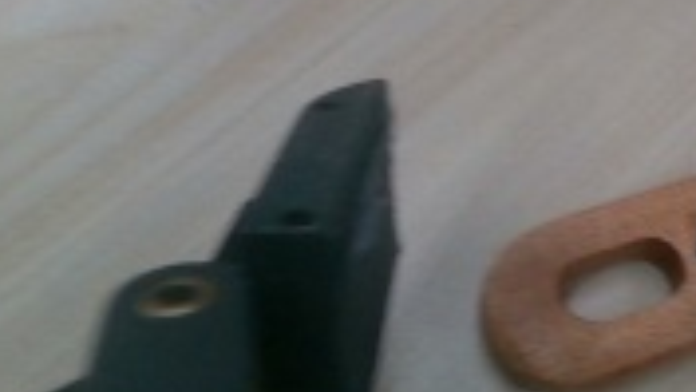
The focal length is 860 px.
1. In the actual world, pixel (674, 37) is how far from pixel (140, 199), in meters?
roughly 0.100 m
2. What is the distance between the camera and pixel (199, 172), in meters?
roughly 0.142 m
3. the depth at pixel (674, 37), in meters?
roughly 0.155 m
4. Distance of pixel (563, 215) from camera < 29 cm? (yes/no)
yes
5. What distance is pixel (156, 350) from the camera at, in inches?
roughly 2.7 in
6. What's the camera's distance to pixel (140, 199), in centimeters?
roughly 14.0 cm
